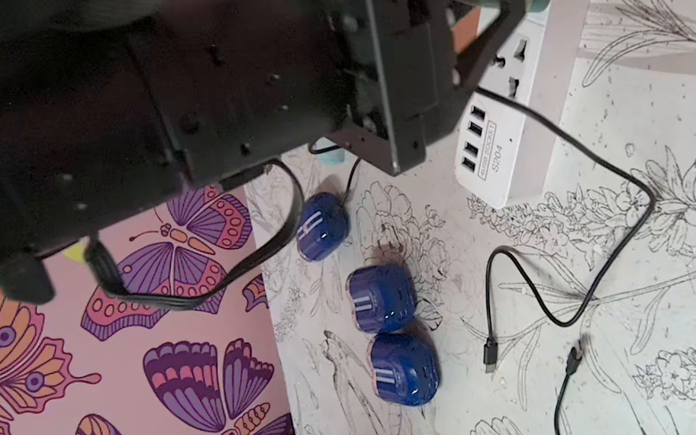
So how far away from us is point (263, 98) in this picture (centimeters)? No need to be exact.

17

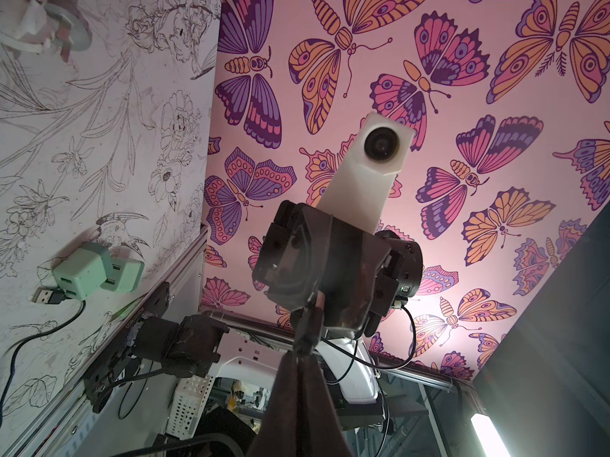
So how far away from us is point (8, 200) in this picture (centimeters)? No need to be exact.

20

